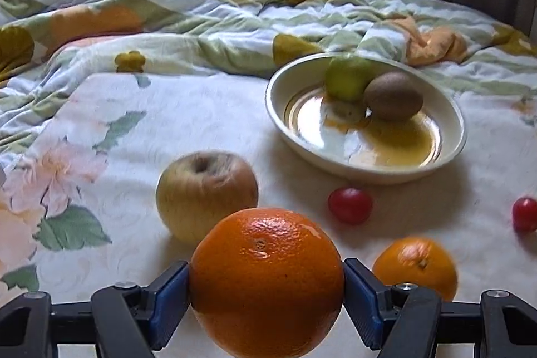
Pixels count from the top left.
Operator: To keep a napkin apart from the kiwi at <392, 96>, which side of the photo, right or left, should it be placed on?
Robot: left
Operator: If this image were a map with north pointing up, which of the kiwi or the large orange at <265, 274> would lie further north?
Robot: the kiwi
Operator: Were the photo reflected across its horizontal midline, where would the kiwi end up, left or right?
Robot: right
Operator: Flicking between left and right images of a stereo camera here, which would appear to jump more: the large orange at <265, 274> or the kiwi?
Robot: the large orange
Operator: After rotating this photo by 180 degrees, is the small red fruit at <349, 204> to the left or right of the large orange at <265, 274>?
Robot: left
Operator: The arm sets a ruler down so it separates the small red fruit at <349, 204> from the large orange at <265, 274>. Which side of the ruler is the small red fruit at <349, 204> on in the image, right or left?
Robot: right
